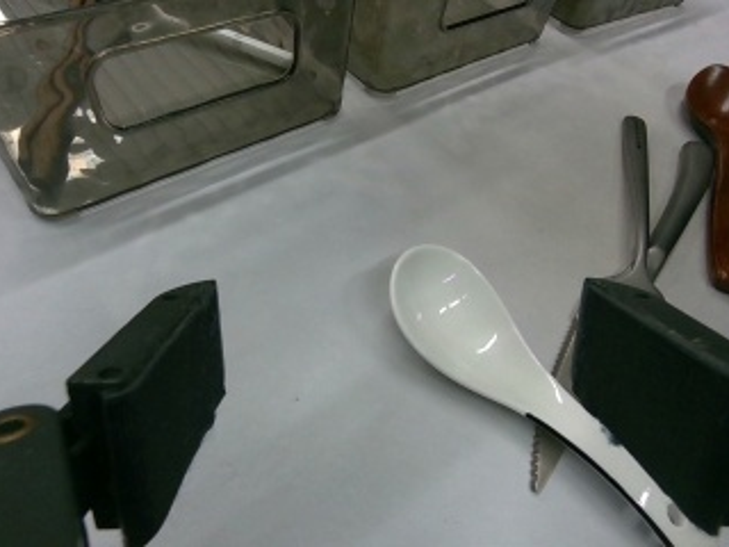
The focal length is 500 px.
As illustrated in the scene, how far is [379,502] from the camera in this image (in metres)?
0.149

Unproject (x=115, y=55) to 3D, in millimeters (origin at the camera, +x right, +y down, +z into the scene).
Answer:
(-82, -71, 160)

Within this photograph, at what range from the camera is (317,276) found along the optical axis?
0.195 metres

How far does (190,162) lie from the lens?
0.701ft

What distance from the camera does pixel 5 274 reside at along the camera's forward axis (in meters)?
0.176

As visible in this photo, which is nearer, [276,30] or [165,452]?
[165,452]

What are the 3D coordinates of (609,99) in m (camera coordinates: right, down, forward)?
(0.151, -0.108, 0.305)

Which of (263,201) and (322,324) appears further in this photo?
(263,201)

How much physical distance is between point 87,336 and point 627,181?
10.12 inches

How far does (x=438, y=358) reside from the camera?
172 mm

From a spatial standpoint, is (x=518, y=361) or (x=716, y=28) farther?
(x=716, y=28)

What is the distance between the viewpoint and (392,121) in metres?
0.261

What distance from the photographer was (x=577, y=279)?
21.4cm

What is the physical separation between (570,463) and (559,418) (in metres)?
0.018

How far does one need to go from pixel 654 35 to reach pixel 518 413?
341 millimetres

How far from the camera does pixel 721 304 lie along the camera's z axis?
21.6cm
